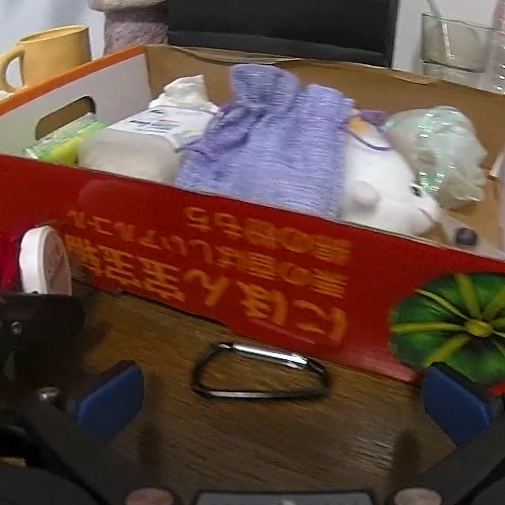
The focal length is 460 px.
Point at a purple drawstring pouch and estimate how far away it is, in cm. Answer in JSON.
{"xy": [272, 146], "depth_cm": 22.0}
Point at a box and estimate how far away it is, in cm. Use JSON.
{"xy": [344, 293], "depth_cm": 15.8}
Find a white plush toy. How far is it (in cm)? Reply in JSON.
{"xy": [381, 193], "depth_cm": 21.7}
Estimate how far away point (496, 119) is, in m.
0.308
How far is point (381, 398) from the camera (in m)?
0.172
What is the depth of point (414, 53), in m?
0.512
